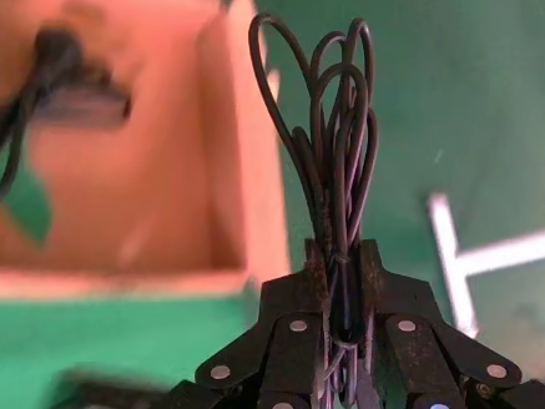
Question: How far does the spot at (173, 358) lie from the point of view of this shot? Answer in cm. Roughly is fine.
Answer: 40

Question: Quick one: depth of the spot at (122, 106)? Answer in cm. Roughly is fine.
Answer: 43

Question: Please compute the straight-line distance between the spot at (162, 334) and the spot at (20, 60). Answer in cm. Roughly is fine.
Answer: 22

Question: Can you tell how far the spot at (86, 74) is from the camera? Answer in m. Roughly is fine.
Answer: 0.42

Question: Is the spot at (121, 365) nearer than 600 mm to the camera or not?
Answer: yes

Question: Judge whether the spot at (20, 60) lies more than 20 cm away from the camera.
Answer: yes

